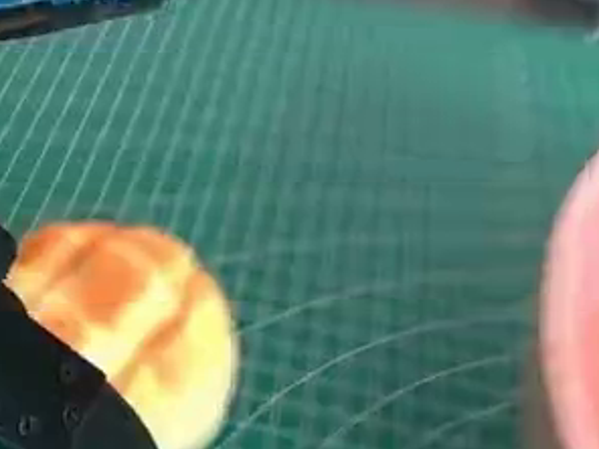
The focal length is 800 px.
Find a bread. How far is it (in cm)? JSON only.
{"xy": [126, 294], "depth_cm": 21.5}
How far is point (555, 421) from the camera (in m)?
0.154
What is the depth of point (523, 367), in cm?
25.4
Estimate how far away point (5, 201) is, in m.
0.298
